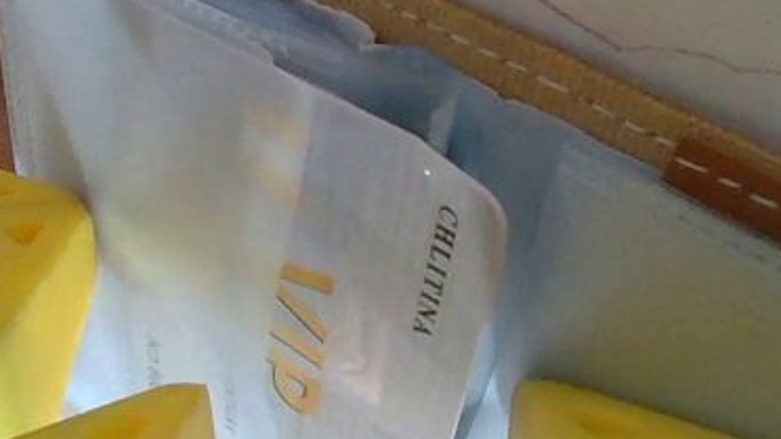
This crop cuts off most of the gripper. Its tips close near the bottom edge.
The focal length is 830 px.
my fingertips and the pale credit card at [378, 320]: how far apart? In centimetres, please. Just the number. 1.2
